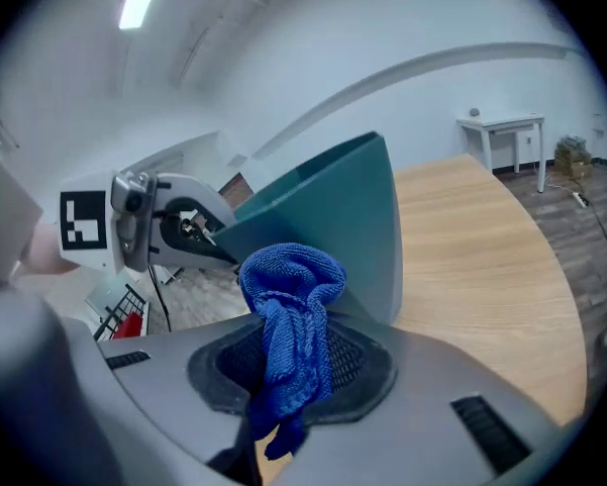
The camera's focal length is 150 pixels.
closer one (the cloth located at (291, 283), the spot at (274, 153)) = the cloth located at (291, 283)
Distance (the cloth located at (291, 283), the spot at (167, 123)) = 2.8 metres
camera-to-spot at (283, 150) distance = 2.1 metres
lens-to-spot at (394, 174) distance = 0.7 metres
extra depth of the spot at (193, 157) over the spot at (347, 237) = 2.6 metres
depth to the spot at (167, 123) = 1.3 metres
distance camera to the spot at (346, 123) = 1.6 metres
